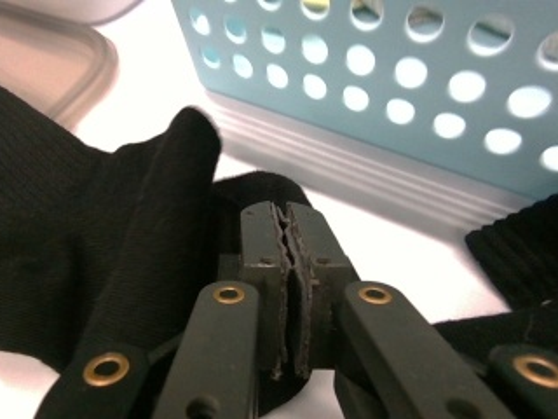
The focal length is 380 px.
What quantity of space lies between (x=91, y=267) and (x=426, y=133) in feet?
0.363

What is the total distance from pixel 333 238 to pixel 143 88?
13.2 centimetres

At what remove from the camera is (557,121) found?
102 millimetres

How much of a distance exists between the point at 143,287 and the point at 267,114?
9.7cm

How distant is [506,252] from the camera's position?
0.381 feet

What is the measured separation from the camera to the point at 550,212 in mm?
118

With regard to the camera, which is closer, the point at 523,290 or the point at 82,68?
the point at 523,290

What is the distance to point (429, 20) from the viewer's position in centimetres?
9.6

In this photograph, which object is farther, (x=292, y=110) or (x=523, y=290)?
(x=292, y=110)

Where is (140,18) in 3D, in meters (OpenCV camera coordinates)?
(-0.077, -0.106, 0.204)

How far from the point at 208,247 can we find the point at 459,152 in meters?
0.085

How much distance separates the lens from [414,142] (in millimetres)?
132

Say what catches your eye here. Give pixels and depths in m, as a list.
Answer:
- sock (7,201): 0.123 m
- blue basket (400,86): 0.116 m

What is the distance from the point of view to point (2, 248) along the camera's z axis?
0.345 feet

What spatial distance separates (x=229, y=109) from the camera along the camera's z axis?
0.162 meters

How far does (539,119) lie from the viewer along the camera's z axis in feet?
0.342

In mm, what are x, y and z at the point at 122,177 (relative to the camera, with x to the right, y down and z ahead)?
(-54, -11, 127)

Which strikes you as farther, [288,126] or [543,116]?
[288,126]
